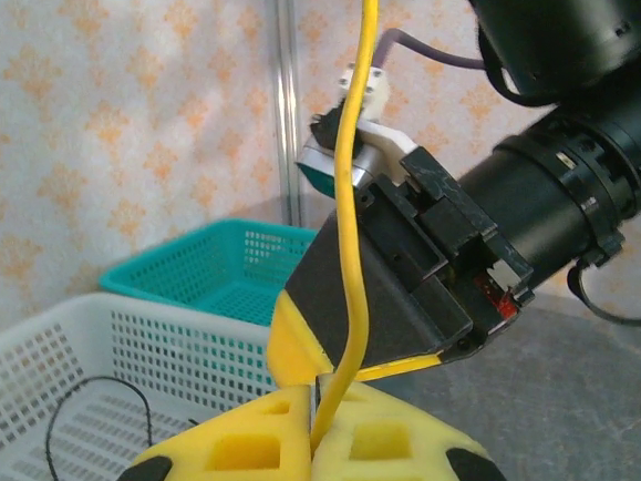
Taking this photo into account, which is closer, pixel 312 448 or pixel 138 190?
pixel 312 448

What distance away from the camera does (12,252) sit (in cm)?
46.4

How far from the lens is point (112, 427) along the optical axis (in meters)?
0.433

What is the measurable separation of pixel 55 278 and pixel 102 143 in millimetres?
173

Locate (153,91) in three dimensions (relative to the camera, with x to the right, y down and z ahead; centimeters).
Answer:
(-22.5, -20.1, 58.1)

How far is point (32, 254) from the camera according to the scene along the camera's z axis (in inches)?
19.00

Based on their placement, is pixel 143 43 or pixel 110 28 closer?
pixel 110 28

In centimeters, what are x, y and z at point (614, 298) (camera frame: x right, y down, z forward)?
(42.8, 8.4, 63.2)

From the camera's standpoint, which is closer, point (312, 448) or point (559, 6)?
point (312, 448)

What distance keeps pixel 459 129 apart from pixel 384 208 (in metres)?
0.572

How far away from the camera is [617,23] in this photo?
0.144m

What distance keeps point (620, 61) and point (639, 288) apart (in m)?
0.591

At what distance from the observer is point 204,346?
0.417m

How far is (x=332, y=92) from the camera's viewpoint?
0.761 meters

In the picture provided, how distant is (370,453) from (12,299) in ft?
1.743

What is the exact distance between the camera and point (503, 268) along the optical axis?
0.145 m

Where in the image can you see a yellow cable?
(350,206)

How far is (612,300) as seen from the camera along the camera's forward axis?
63.5cm
